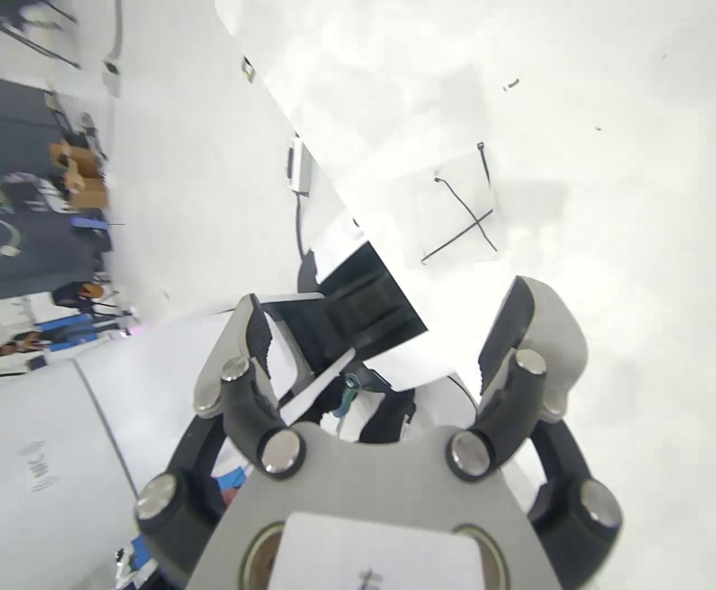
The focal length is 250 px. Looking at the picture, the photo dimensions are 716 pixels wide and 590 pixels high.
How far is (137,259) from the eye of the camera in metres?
3.217

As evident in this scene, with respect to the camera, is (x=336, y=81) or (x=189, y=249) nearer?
(x=336, y=81)

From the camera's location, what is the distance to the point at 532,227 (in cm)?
22.7

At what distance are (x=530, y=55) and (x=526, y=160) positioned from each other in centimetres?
7.8

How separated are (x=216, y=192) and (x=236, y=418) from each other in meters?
2.197

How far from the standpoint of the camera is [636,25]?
0.547ft

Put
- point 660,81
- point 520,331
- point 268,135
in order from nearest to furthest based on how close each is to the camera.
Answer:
1. point 520,331
2. point 660,81
3. point 268,135

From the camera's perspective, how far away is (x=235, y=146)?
156.8cm

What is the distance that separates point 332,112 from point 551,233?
0.291 m

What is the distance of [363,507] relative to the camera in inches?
1.95

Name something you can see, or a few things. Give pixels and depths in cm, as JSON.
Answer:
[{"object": "small dark scrap", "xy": [510, 85], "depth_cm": 21.3}]

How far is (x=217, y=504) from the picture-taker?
6.3 cm

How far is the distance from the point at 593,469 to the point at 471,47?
413 mm

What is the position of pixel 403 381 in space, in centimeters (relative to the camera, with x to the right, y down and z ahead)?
(7.5, 33.2, 77.9)

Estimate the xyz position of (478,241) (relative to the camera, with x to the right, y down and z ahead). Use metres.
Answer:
(0.102, -0.036, 0.256)

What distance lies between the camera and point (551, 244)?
0.222 m

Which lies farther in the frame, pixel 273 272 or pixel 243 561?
pixel 273 272

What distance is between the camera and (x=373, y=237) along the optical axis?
32.7 centimetres
